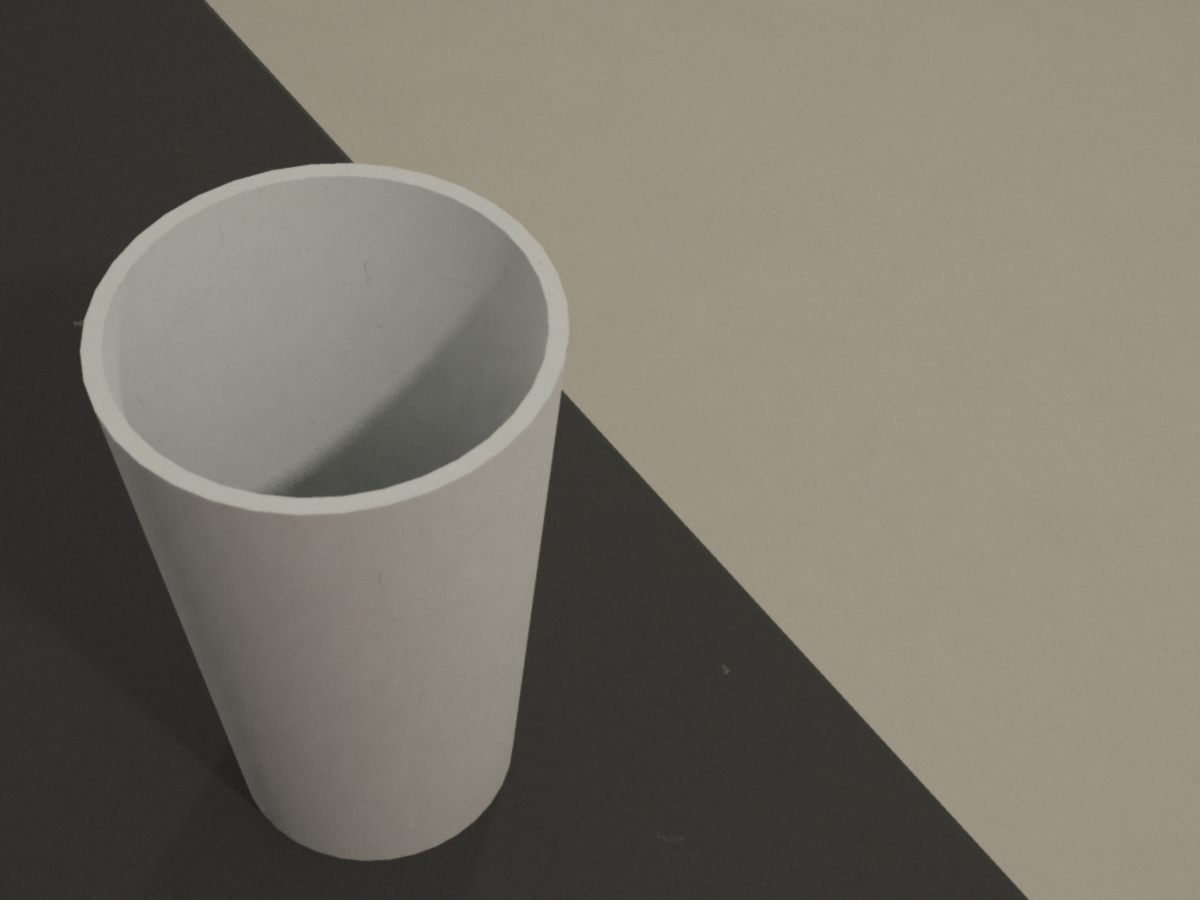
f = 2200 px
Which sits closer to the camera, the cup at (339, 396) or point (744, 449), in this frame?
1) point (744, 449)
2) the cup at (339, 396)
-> 2) the cup at (339, 396)
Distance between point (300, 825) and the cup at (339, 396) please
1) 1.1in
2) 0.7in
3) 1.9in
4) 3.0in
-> 4) 3.0in
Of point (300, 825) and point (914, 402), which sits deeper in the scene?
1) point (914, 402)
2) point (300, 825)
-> 1) point (914, 402)
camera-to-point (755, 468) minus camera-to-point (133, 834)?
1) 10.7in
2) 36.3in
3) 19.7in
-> 2) 36.3in
